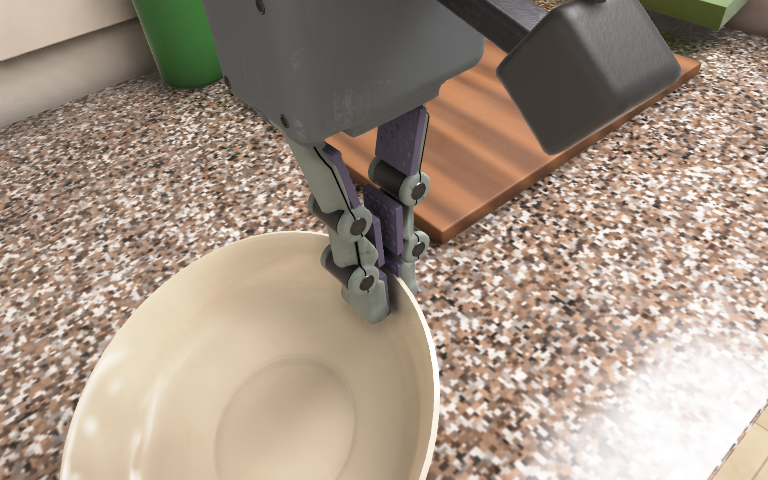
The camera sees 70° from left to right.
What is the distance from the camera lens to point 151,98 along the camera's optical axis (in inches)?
22.50

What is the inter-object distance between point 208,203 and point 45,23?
261 millimetres

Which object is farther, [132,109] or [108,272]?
[132,109]

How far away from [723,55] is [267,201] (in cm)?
47.5

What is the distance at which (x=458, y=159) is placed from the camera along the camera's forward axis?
43.2 centimetres

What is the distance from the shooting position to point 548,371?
0.306 m

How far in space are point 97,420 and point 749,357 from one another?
0.345 m

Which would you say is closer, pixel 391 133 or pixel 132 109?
pixel 391 133

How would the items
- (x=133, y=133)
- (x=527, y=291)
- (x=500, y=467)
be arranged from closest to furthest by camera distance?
(x=500, y=467) < (x=527, y=291) < (x=133, y=133)

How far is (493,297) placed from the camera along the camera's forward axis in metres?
0.347

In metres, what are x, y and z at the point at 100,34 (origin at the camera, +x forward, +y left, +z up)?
(0.567, 0.294, 0.213)

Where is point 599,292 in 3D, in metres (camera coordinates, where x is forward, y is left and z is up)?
(0.344, -0.135, -0.033)

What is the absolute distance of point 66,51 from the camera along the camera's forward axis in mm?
554

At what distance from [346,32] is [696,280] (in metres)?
0.300

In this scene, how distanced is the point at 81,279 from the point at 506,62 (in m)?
0.366

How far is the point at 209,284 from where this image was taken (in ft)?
0.973

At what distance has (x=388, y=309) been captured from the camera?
0.252 m

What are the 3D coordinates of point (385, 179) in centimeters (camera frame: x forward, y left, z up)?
(22.3, -0.1, 2.5)

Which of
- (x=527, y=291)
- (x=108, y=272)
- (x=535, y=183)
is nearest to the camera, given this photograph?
(x=527, y=291)

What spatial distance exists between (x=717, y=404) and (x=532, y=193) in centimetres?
18.9

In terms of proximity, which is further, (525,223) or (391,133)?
(525,223)

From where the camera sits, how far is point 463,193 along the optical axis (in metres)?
0.401

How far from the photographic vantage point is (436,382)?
0.700 ft
